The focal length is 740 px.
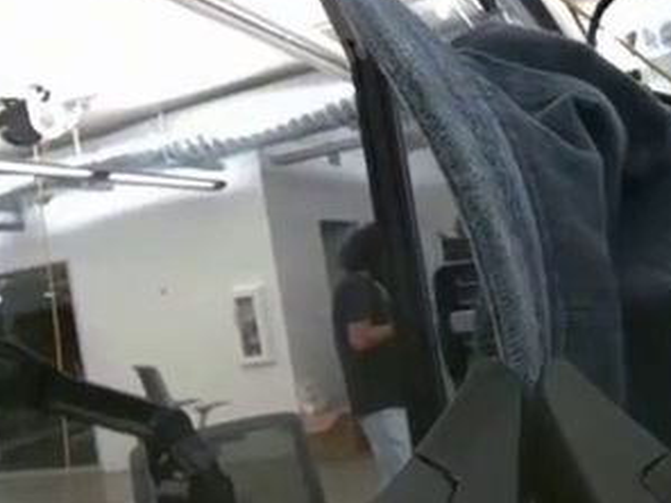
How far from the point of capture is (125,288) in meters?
5.670

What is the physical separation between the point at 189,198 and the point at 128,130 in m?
0.652

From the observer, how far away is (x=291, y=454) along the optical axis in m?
2.034

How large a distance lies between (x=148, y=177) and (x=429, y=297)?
5214 millimetres

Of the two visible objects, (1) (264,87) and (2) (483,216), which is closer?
(2) (483,216)

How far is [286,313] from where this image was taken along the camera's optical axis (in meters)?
5.817

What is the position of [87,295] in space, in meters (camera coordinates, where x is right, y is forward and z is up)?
(-1.762, 5.628, -0.326)

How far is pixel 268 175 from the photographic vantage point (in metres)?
5.908

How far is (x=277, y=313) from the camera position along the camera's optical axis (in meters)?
5.800

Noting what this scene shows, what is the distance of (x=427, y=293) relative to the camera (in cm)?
73.4

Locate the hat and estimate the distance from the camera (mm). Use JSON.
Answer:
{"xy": [502, 277], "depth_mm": 102}

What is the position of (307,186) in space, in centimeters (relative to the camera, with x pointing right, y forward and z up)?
(-19.7, 595.8, 51.1)

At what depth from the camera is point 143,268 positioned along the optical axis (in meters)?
5.698

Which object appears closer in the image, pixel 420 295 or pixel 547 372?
pixel 547 372

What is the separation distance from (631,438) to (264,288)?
576.3 centimetres

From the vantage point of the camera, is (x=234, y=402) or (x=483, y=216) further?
(x=234, y=402)

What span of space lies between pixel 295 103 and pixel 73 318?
223.4 cm

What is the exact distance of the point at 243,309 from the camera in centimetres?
576.8
